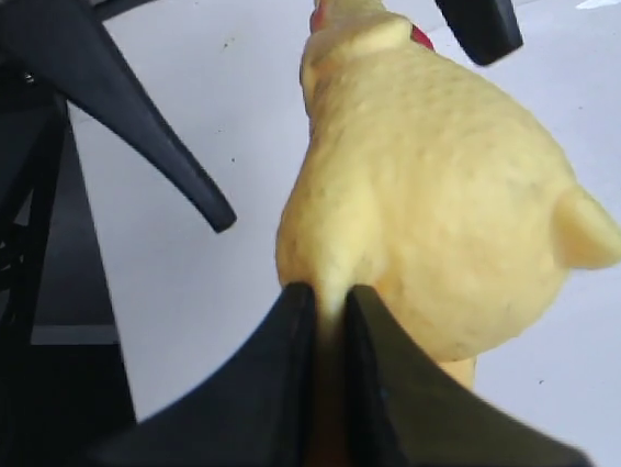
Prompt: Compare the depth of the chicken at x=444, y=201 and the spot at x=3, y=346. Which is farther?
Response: The spot at x=3, y=346.

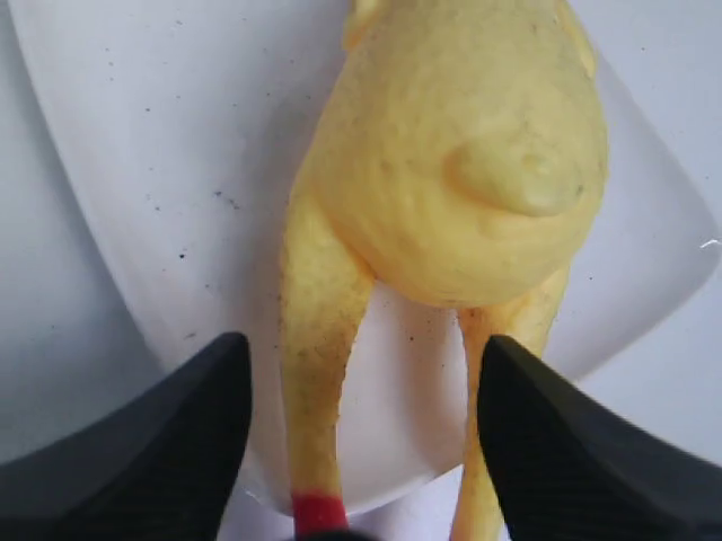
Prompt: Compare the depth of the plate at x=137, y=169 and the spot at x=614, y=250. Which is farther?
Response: The spot at x=614, y=250.

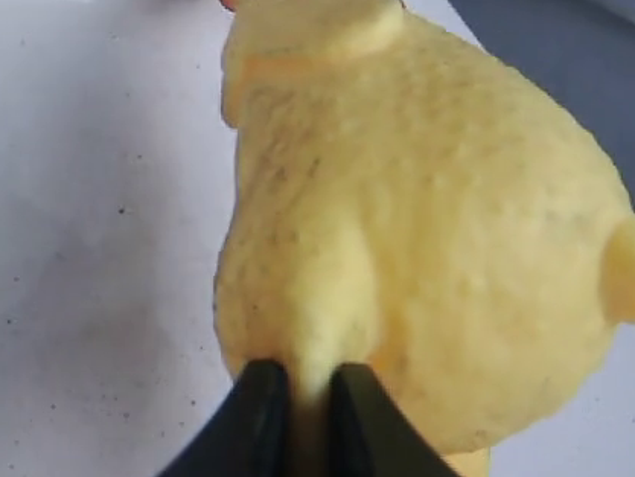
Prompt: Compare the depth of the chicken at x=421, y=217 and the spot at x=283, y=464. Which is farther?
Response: The chicken at x=421, y=217.

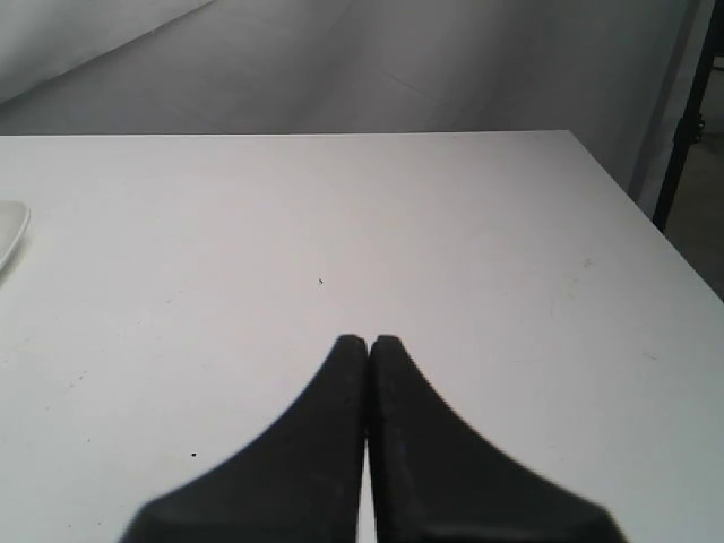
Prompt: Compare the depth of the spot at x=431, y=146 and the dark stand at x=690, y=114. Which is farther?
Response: The dark stand at x=690, y=114.

